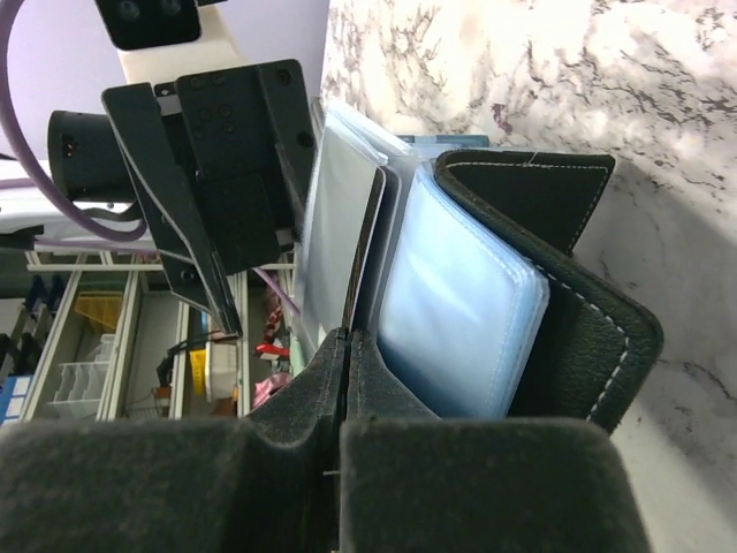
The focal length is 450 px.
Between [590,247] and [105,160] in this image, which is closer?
[590,247]

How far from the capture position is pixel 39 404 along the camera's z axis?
6.796 ft

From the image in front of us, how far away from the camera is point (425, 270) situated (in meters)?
0.111

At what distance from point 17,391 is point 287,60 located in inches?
100.85

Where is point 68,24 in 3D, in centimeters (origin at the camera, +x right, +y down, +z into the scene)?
(-42.8, -35.9, 62.9)

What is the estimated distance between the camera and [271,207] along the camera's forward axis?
235mm

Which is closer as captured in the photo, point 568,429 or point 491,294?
point 568,429

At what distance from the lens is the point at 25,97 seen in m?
0.674

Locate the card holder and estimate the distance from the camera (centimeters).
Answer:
[576, 288], 8.8 centimeters

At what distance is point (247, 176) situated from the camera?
0.743 feet

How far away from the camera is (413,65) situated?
350 mm

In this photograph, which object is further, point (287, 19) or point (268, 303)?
point (268, 303)

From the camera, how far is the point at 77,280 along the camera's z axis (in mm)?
2618

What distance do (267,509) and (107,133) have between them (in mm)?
282

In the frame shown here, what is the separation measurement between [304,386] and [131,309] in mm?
2862

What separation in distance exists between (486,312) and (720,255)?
90 mm

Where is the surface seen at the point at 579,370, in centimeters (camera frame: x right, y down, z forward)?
(4.0, 1.7, 8.7)

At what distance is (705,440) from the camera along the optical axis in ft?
0.452
